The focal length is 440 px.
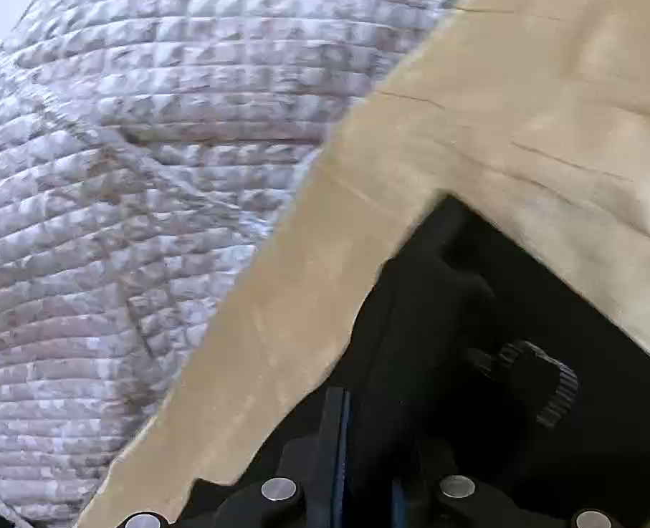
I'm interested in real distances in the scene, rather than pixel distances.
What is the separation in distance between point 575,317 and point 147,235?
0.503 meters

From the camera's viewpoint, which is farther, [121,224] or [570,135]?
[121,224]

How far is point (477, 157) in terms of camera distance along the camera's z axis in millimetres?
254

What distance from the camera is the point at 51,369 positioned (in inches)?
22.56

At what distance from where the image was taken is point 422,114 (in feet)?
1.086

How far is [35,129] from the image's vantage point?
42.1cm

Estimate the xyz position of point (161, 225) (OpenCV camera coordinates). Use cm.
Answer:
(-20.3, -4.9, 52.1)

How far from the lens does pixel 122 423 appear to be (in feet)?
1.935

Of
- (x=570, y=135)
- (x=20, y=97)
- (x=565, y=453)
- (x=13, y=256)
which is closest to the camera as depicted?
(x=565, y=453)

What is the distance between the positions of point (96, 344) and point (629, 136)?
2.016ft

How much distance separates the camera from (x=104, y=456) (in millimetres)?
608

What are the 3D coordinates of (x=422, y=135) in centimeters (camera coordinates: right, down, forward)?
(7.2, -9.7, 31.7)

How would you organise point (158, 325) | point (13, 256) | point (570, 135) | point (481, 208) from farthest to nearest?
1. point (158, 325)
2. point (13, 256)
3. point (481, 208)
4. point (570, 135)

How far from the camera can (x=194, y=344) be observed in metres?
0.581

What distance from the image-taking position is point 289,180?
0.543 metres

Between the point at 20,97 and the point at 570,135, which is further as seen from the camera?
the point at 20,97

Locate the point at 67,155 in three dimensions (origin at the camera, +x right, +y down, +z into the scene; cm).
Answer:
(-29.7, -12.8, 43.6)

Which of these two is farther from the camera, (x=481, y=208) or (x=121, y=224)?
(x=121, y=224)

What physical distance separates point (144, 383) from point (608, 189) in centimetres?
59.8

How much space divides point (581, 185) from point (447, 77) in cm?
19.2

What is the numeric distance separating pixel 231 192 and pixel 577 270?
0.434m

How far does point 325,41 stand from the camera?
0.479m

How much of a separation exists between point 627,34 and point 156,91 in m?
0.447
